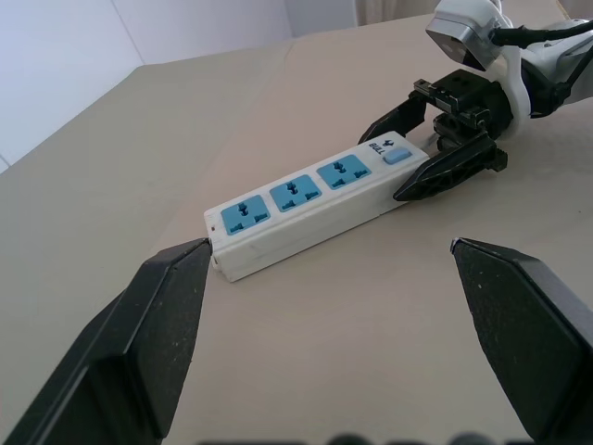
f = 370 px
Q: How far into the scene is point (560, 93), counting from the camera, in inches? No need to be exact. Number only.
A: 10
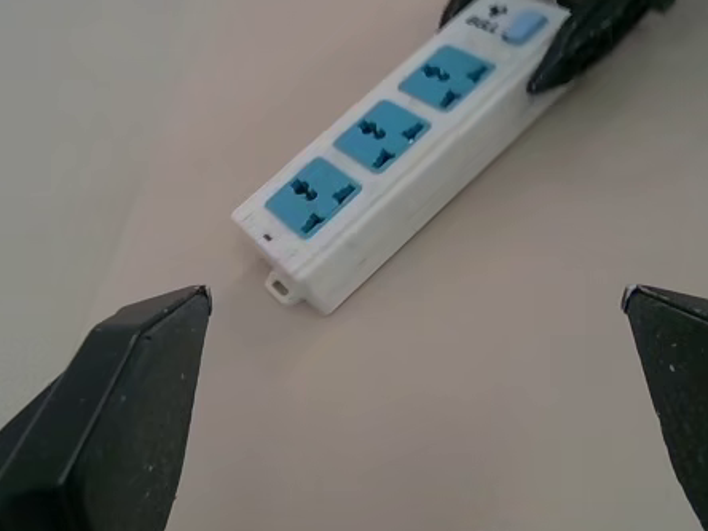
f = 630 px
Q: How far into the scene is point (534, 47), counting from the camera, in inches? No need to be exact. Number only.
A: 11
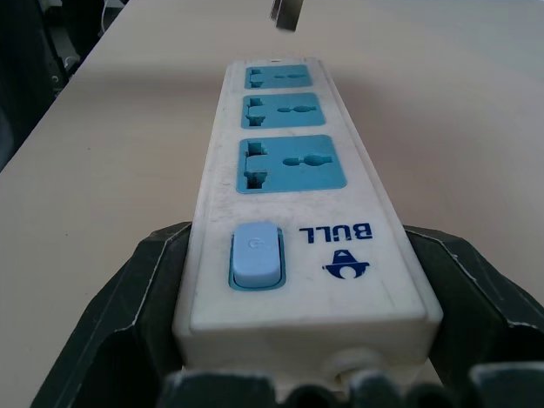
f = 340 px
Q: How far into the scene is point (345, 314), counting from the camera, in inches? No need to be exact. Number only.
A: 3
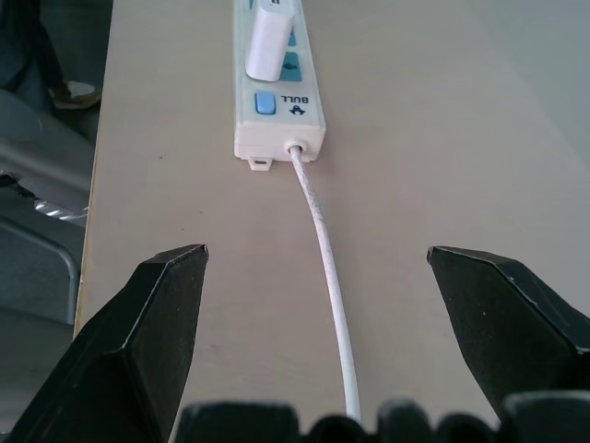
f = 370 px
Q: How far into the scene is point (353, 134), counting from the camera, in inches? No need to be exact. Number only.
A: 12
